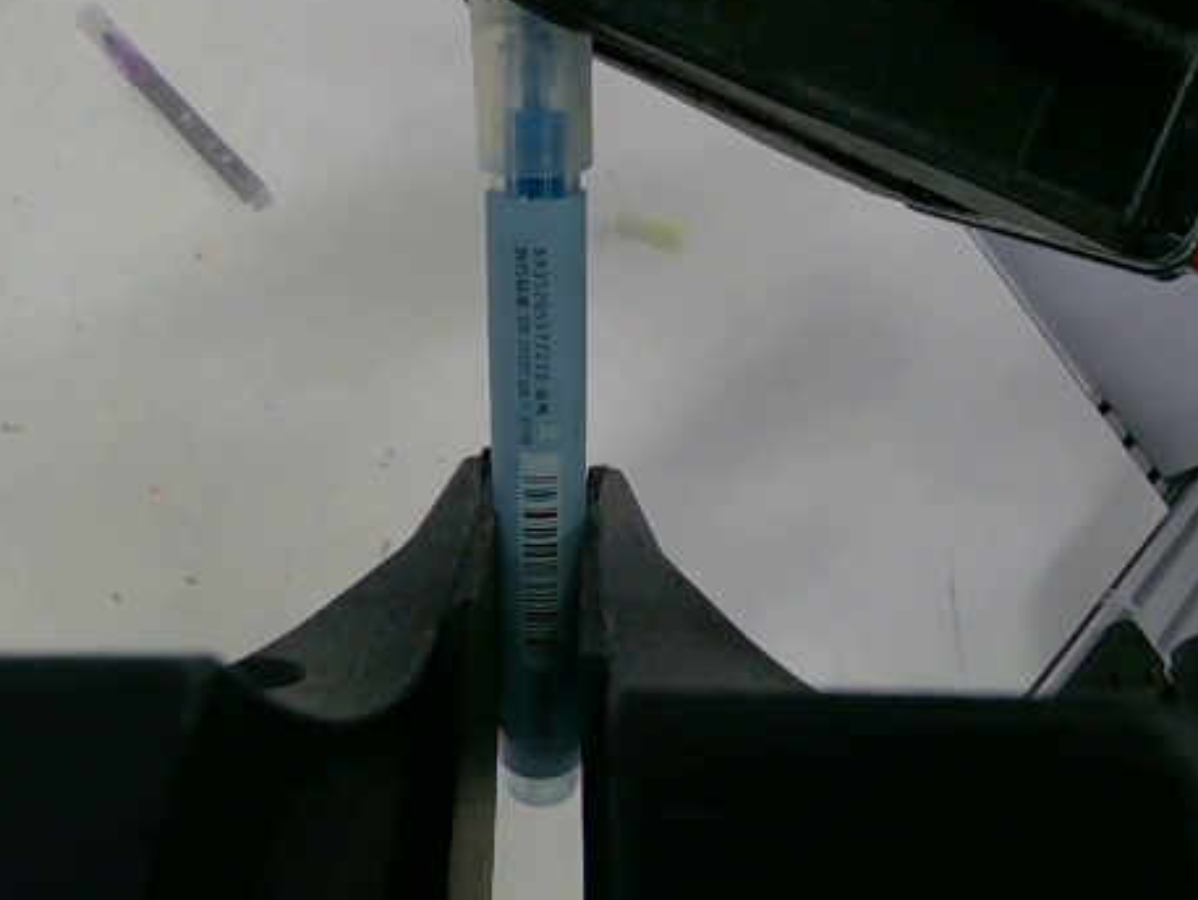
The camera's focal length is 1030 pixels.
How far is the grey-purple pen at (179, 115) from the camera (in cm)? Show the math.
Actual size ≈ 12.8 cm
Endpoints: (81, 9), (266, 209)
Size in pixels = sqrt((266 - 81)^2 + (209 - 9)^2) = 272 px
Depth = focal length * actual size / size in pixels = 1030 * 12.8 / 272 = 48.5 cm
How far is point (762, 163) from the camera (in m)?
0.66
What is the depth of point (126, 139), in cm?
45.5
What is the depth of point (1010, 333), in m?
0.71
